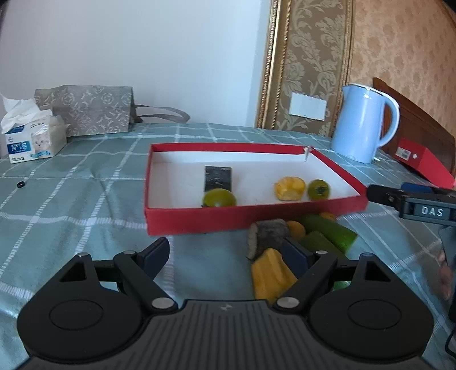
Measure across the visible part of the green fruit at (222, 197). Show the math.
Physical span ≈ 3.3 cm
Endpoints: (203, 197), (235, 197)
Span in pixels = 235 − 203 = 32 px
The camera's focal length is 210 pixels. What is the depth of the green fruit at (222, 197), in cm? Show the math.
Distance from the camera = focal length × physical span ÷ span in pixels = 210 × 3.3 ÷ 32 = 21.7 cm
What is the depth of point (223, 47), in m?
0.677
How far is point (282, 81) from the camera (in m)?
0.702
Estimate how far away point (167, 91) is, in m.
0.719
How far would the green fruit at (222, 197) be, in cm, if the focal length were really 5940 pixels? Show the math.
Distance from the camera = focal length × physical span ÷ span in pixels = 5940 × 3.3 ÷ 32 = 612.6 cm
